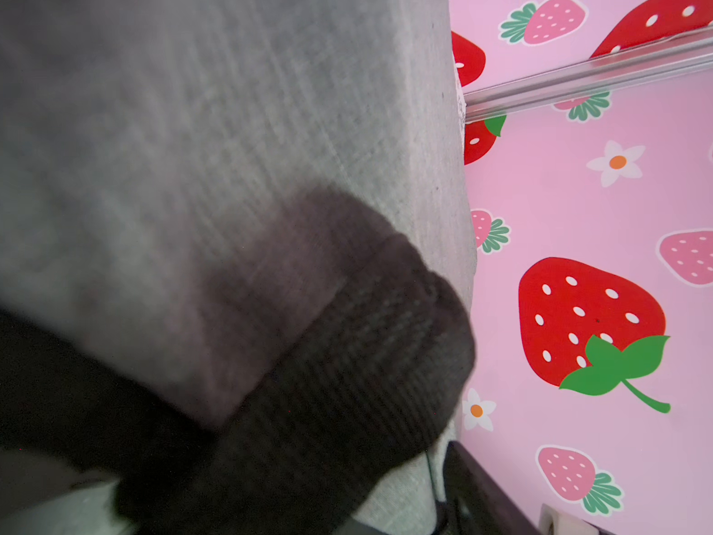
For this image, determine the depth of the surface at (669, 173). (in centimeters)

43.6 cm.

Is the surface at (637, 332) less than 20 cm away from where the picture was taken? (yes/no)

No.

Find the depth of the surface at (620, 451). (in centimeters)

41.2 cm.

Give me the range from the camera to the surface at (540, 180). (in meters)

0.505 m.

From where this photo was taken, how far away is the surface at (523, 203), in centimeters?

51.1 cm.

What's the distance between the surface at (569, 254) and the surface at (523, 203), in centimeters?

10.0 cm.

